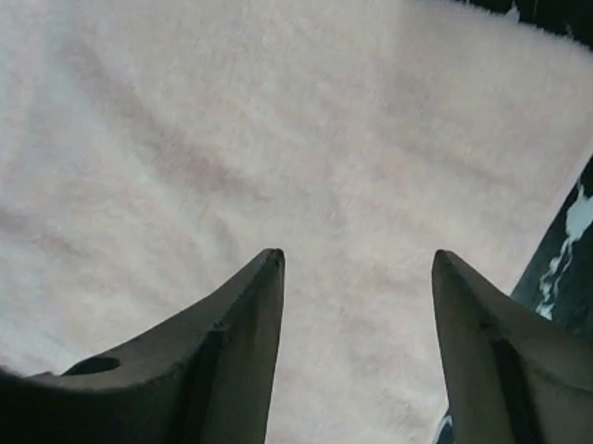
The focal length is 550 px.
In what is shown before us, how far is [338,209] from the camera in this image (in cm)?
26.3

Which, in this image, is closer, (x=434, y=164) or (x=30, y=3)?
(x=434, y=164)

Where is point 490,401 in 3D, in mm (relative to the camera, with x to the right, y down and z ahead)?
(30, 28, 84)

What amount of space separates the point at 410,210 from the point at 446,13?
0.087 meters

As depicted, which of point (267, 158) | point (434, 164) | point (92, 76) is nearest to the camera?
point (434, 164)

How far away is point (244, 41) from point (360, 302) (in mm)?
137

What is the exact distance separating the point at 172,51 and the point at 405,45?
11.7 cm

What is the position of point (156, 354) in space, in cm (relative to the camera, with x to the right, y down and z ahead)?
(-2.0, 1.9, 8.4)

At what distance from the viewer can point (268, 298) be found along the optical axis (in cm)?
13.1

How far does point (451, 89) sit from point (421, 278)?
8.8cm

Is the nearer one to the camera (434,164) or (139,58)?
(434,164)

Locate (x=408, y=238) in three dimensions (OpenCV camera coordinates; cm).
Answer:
(5.2, 0.8, 25.2)

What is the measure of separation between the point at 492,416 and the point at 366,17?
0.186 m

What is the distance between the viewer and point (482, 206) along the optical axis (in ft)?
0.766

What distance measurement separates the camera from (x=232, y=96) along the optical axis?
0.268m

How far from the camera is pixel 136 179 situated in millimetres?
307

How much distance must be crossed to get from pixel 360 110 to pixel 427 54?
38 millimetres

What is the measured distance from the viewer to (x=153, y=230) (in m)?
0.316

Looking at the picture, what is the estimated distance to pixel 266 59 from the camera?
0.834 feet

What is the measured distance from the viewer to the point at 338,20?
23.4 centimetres

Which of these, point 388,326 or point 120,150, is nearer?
point 388,326

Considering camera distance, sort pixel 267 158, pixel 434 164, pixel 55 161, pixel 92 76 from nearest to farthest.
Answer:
pixel 434 164 < pixel 267 158 < pixel 92 76 < pixel 55 161

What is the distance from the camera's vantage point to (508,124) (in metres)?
0.218
